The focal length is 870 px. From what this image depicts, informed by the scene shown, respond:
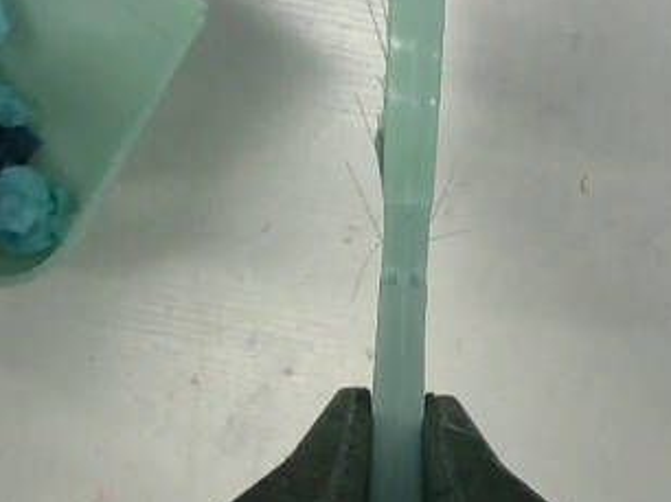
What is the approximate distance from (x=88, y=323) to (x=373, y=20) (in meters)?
0.19

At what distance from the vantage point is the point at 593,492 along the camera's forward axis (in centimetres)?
36.5

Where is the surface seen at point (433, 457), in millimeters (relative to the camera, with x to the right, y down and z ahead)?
(13, 26, 109)

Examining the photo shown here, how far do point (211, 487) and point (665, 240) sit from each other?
9.11 inches

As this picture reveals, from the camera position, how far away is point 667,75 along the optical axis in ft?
1.11

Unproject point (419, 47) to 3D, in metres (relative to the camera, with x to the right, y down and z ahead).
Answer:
(0.014, -0.033, 0.142)

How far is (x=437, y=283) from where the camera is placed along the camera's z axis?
36.8 centimetres

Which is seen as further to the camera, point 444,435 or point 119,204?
point 119,204

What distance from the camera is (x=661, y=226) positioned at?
0.35 meters

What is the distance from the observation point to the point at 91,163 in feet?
1.03

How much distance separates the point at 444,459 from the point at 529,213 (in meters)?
0.26

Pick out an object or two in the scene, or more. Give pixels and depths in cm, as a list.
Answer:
- brush [413,106]: 14.1 cm
- dustpan [123,20]: 29.3 cm

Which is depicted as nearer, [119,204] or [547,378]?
[547,378]

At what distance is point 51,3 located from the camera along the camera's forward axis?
11.79 inches

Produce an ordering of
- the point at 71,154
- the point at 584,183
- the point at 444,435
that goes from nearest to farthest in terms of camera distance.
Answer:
the point at 444,435 < the point at 71,154 < the point at 584,183

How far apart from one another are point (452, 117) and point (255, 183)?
3.51 inches

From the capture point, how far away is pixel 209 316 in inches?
15.40

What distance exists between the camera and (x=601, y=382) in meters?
0.36
